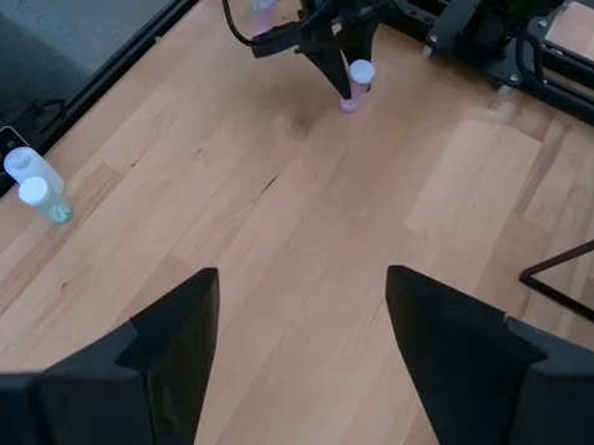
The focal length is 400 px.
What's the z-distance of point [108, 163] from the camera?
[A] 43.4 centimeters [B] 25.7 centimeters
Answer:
A
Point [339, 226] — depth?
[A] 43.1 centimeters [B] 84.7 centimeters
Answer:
A
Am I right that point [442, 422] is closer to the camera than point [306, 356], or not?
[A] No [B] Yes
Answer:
B
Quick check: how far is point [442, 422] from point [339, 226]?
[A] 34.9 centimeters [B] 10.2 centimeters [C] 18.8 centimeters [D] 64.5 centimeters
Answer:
A
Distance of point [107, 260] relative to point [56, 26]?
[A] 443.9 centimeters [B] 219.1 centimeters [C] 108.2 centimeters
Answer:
C
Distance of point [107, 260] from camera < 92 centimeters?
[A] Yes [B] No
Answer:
A
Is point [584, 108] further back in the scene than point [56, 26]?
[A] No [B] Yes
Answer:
A
